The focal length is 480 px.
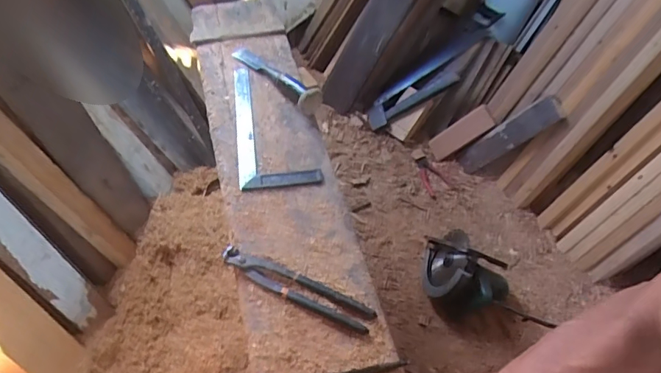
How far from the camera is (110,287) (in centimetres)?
106.3

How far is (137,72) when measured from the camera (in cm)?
116.8

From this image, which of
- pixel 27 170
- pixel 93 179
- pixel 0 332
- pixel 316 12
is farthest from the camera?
pixel 316 12

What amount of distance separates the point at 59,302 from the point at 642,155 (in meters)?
1.374

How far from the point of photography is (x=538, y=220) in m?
1.473

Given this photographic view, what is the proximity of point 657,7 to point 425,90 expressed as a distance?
62.1 centimetres

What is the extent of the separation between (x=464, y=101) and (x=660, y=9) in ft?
1.865

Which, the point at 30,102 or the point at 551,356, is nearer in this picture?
the point at 551,356

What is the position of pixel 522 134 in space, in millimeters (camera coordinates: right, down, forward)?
(566, -153, 1419)

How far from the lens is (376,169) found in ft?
4.974

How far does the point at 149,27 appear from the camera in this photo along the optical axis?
114.6 centimetres

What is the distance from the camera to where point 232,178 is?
749 millimetres

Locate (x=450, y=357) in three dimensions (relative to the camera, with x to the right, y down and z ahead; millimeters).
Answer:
(297, 423, 1197)

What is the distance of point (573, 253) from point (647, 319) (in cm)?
112.3

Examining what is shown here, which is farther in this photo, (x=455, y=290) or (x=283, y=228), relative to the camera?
(x=455, y=290)

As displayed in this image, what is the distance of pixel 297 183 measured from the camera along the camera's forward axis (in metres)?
0.753

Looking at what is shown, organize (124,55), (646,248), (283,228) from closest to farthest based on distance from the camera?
(283,228) < (124,55) < (646,248)

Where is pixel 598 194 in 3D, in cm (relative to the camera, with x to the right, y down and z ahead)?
(73.6, 2.1, 132.3)

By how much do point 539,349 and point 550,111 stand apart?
3.642 feet

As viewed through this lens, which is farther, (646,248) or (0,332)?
(646,248)

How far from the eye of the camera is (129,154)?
1157 millimetres

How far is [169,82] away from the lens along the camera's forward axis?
1.218 m

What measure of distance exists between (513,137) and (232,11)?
89.6 centimetres
